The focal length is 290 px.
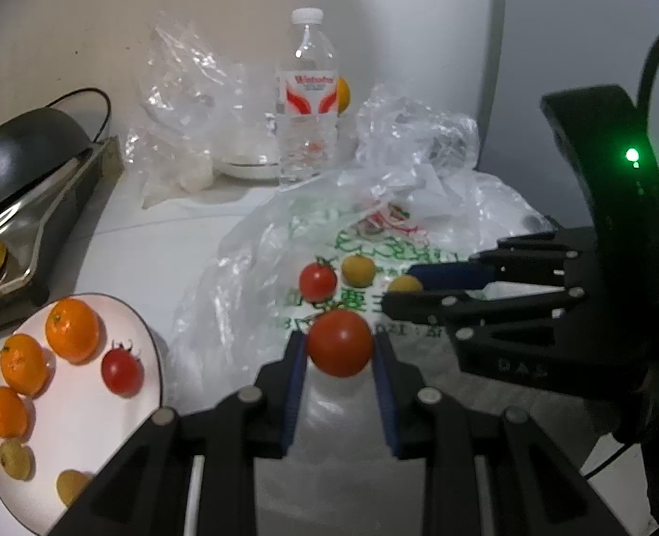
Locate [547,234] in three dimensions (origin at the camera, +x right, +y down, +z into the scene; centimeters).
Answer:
(13.6, -2.1, 14.4)

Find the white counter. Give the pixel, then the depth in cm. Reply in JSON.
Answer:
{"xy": [150, 257], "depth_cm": 24.8}

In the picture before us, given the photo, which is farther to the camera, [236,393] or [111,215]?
[111,215]

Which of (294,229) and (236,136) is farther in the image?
(236,136)

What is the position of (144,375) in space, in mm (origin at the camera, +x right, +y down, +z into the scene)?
(-109, 63, 138)

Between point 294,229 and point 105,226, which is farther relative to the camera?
point 105,226

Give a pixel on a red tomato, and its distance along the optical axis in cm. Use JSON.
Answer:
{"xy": [340, 342], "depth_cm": 10.8}

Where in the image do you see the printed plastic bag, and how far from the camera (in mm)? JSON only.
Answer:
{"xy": [378, 247], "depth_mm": 251}

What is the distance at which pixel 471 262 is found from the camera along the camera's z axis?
0.523 feet

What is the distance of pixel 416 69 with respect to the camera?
23.37 inches

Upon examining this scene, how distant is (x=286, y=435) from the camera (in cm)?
7.0

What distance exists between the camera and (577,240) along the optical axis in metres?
0.12

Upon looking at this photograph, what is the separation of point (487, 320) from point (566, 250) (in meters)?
0.07

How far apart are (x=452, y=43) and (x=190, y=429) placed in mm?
912

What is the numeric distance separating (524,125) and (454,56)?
0.33m

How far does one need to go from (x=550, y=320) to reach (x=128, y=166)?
1.312ft

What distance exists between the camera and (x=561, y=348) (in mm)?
70

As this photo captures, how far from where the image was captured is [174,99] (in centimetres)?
23.9

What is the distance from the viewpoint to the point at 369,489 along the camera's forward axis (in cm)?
11.3

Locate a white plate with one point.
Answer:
(79, 418)

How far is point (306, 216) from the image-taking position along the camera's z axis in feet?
0.76
